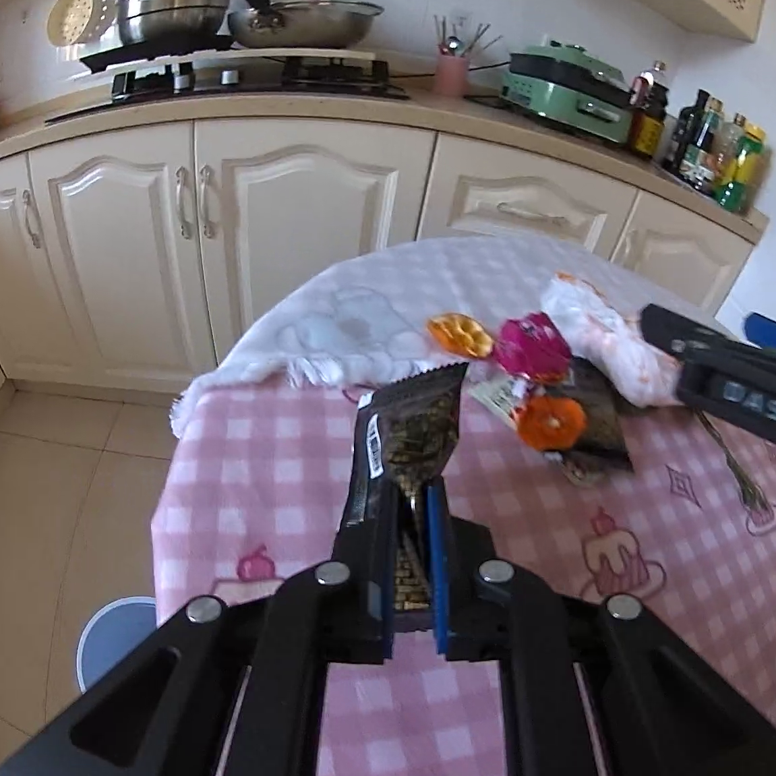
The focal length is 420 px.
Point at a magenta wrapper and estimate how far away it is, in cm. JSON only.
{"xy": [530, 348], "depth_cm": 19.7}
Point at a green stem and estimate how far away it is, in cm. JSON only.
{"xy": [735, 469], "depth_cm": 22.3}
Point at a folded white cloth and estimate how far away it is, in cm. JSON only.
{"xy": [378, 314], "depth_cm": 26.7}
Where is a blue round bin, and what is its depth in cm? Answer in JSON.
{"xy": [118, 638], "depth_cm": 45.5}
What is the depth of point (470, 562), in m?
0.09
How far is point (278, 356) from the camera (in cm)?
22.1
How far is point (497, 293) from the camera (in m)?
0.31
